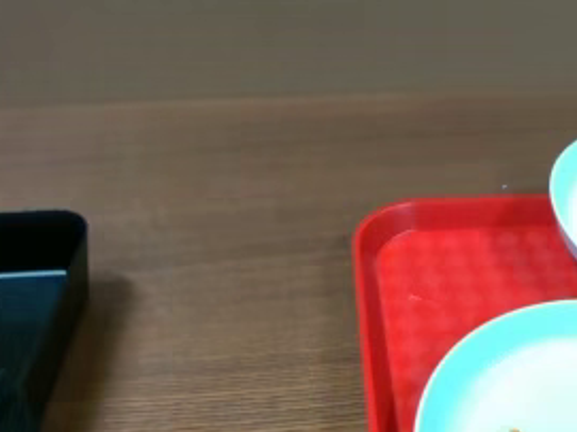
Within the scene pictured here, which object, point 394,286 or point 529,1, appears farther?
point 529,1

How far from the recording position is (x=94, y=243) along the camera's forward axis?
442mm

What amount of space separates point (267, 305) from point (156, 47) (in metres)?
0.30

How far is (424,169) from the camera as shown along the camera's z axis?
1.629 feet

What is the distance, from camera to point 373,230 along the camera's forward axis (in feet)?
1.35

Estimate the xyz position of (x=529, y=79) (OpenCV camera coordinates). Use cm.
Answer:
(22.2, -12.6, 61.2)

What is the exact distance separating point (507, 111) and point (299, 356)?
1.071ft

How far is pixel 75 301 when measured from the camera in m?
0.36

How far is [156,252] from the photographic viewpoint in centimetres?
43.0

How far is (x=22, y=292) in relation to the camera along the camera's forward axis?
400 millimetres

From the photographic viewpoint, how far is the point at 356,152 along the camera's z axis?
1.717 ft

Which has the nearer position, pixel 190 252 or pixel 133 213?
pixel 190 252

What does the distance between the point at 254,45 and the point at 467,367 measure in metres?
0.38

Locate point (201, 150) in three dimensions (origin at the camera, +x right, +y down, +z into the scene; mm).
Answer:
(-65, -51, 538)

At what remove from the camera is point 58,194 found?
49.3cm

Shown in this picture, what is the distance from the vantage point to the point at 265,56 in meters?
0.60

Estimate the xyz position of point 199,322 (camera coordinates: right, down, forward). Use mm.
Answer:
(-46, 55, 376)

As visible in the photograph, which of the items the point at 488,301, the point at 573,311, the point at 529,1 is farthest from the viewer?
the point at 529,1

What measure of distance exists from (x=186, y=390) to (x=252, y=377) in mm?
31

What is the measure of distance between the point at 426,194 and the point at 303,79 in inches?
7.69

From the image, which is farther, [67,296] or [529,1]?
[529,1]

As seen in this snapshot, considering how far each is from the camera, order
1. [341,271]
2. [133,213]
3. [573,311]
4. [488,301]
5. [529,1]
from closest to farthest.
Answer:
[573,311]
[488,301]
[341,271]
[133,213]
[529,1]

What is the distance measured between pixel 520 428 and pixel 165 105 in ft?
1.38
